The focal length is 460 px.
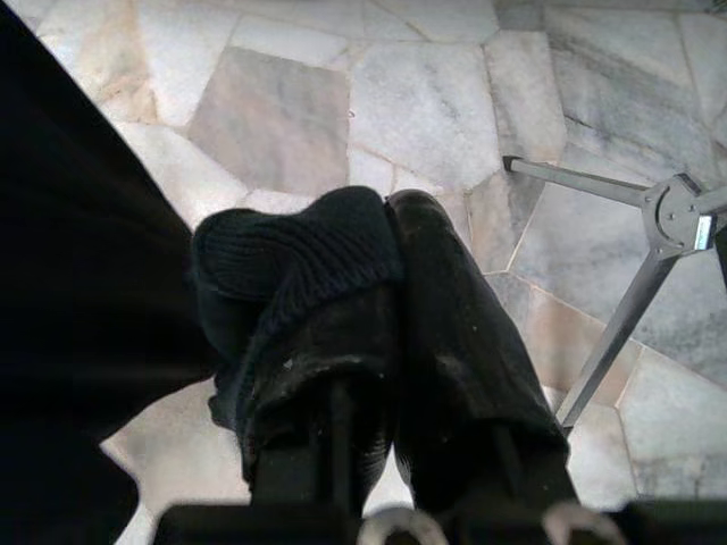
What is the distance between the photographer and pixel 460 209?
79.7cm

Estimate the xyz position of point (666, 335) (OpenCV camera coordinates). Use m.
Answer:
(0.504, 0.112, 0.763)

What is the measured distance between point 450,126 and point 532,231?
9.44 inches

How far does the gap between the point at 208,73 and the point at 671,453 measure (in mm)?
1001

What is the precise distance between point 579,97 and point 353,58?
0.44m

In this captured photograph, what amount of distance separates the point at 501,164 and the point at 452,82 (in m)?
0.19

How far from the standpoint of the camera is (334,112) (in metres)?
0.83

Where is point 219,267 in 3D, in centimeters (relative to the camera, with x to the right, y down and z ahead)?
(-2.1, 0.0, 6.8)

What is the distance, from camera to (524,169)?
2.532 ft

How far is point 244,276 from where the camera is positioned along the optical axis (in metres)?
0.07

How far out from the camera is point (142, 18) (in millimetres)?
847

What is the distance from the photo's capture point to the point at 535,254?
0.79 metres

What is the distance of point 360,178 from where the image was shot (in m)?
0.80

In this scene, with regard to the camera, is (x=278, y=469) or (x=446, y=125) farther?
(x=446, y=125)

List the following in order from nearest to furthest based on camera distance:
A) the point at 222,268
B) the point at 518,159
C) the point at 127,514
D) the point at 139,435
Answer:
the point at 222,268, the point at 127,514, the point at 139,435, the point at 518,159

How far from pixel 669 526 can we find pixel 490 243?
0.74 meters

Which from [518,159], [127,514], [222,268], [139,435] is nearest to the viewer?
[222,268]

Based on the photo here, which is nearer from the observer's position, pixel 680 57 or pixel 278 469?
pixel 278 469

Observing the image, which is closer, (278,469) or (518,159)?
(278,469)

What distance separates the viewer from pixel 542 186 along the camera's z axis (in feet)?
2.70

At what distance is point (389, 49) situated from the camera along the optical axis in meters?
0.88

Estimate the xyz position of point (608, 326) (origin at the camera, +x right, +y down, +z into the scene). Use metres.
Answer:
(0.302, 0.072, 0.568)

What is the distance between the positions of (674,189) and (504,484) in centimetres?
50.0
